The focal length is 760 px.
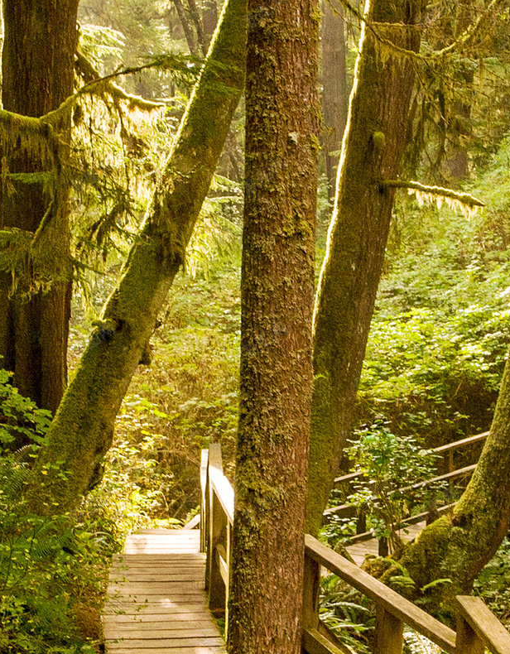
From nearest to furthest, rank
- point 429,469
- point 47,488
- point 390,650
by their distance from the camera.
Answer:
1. point 390,650
2. point 47,488
3. point 429,469

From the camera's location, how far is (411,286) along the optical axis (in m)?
17.8

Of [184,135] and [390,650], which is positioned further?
[184,135]

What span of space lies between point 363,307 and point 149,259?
2.05 meters

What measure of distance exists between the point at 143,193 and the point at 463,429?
8946 mm

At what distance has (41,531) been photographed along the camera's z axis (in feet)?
14.5

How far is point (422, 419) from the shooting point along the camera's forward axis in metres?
14.0

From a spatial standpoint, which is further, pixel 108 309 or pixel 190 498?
pixel 190 498

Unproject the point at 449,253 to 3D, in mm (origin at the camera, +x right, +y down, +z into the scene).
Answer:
(4758, -1795, 18489)

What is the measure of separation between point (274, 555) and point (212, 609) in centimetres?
332

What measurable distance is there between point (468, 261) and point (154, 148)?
39.2 ft

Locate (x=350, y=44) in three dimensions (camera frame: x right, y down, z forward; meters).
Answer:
(3.19, -9.43, 24.94)

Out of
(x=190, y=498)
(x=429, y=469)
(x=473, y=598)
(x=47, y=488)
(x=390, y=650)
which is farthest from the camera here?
(x=190, y=498)

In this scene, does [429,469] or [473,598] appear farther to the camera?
[429,469]

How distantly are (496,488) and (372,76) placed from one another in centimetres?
486

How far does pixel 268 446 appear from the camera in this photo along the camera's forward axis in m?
3.78

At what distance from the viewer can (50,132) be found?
6500mm

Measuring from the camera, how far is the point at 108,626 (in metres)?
6.23

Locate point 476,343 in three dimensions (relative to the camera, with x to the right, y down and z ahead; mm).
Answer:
(4184, 320, 14317)

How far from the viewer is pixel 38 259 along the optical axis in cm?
655

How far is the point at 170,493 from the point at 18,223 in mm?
7532

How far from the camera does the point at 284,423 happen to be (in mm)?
3798

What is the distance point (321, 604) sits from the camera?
7572 mm
